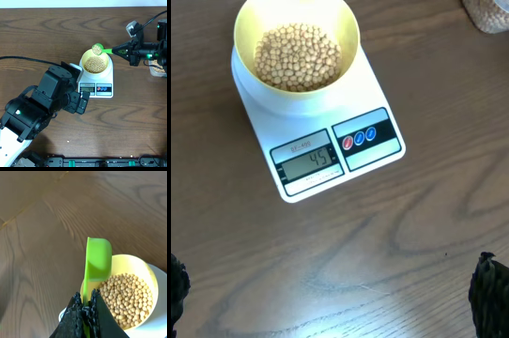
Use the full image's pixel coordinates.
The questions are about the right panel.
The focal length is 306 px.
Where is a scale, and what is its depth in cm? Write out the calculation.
Location: (321, 122)
Edge pixels: (255, 129), (377, 81)
Size in the image = sqrt((377 - 255)^2 + (129 - 81)^2) = 131 px
Actual size: about 14.9 cm
Distance = focal length * actual size / size in the image = 306 * 14.9 / 131 = 34.8 cm
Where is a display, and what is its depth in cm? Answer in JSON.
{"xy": [306, 160], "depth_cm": 32.9}
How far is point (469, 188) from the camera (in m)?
0.365
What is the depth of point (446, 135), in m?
0.374
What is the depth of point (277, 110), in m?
0.314
